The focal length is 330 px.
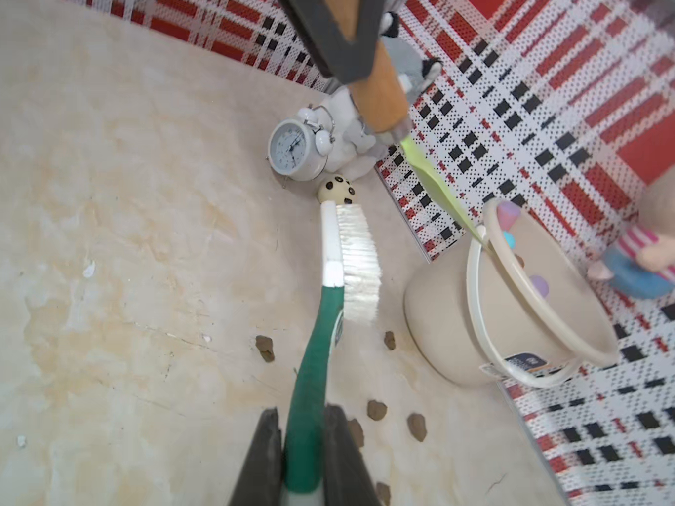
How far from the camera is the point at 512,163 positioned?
2.006 feet

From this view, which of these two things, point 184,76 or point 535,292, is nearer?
point 535,292

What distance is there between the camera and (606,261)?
0.454 metres

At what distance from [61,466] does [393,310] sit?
0.412m

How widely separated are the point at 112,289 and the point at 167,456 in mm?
141

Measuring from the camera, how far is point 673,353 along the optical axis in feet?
1.632

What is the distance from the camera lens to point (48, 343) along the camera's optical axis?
0.753ft

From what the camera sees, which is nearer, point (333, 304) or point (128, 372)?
point (333, 304)

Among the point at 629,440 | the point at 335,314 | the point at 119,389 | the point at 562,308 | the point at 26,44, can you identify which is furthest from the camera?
the point at 629,440

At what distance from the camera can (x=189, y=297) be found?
320mm

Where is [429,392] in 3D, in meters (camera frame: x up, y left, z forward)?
(-0.176, -0.121, 0.469)

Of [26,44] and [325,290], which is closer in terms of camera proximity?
[325,290]

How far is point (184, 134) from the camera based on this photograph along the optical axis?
433 millimetres

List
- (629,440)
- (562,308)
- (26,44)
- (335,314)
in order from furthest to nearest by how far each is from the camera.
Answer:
(629,440) → (562,308) → (26,44) → (335,314)

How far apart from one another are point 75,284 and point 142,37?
417 mm

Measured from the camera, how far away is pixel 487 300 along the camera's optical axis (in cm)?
40.1

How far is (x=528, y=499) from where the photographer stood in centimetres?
48.4

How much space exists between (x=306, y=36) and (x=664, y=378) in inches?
24.73

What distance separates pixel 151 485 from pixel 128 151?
320mm

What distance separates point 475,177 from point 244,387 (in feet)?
1.798

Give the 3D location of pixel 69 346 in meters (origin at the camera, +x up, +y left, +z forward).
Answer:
(-0.068, 0.209, 0.237)

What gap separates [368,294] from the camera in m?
0.163

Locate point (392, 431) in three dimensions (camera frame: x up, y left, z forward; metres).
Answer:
(-0.191, -0.060, 0.396)
